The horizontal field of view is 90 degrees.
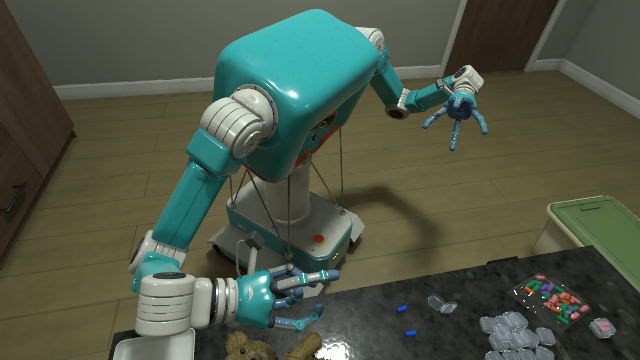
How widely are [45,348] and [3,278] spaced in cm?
39.4

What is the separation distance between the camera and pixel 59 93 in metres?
2.139

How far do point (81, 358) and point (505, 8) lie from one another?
10.387 feet

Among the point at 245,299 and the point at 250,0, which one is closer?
the point at 245,299

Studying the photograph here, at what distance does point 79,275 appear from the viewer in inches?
49.78

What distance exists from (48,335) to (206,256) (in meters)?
0.557

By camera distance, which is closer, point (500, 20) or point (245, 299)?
point (245, 299)

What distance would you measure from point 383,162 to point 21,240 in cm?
173.4

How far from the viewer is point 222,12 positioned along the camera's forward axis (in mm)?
2030

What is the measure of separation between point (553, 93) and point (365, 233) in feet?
7.156

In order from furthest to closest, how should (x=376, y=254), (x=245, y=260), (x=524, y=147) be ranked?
(x=524, y=147)
(x=376, y=254)
(x=245, y=260)

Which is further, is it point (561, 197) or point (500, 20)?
point (500, 20)

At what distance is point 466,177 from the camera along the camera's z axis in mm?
1787

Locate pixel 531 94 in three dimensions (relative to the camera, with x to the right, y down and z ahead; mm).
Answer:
(1660, -671, 2534)

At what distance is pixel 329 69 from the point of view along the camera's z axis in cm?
72.5

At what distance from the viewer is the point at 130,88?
2.215 meters

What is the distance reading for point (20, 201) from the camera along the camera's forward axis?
1365mm

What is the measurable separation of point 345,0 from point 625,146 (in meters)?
2.041

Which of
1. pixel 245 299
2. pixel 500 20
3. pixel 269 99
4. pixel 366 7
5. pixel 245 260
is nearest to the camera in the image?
pixel 245 299

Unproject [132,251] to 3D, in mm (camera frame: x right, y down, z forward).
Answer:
(-786, 300, 1353)

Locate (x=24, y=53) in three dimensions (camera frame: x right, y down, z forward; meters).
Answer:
(-1.370, -0.587, 1.497)

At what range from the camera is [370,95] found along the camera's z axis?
7.897 ft

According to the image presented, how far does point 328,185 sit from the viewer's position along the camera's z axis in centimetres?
169.2
